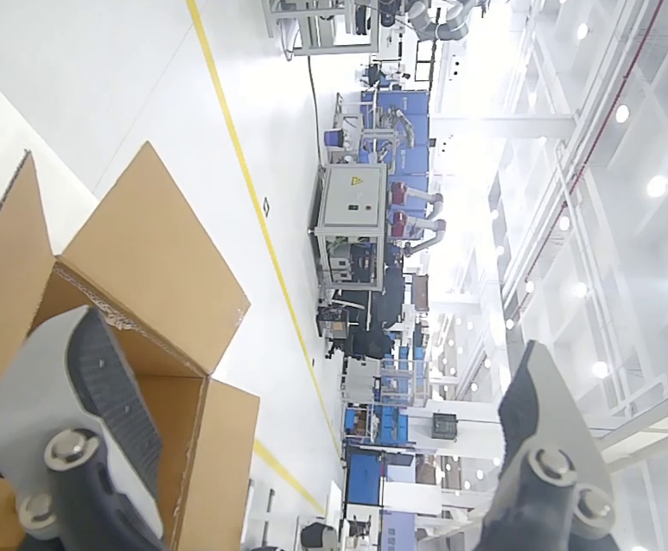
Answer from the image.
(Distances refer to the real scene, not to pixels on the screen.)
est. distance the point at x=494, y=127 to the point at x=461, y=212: 1.5 meters.
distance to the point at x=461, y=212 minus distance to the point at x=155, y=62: 5.7 meters.
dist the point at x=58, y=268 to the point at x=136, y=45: 1.8 meters.
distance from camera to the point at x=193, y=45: 2.2 meters.
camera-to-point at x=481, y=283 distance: 7.6 meters.
